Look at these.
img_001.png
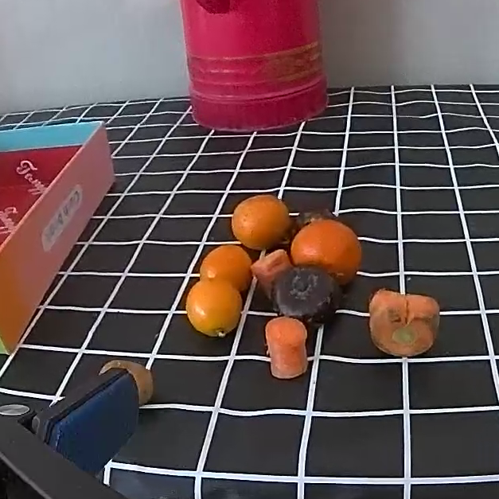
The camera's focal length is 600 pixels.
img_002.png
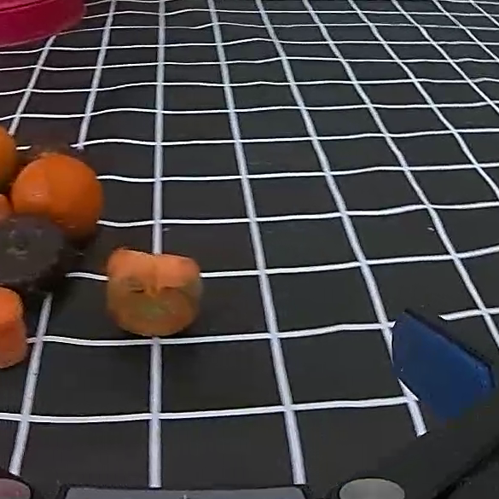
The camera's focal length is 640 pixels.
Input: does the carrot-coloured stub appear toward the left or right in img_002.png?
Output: left
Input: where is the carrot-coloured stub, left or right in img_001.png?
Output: right
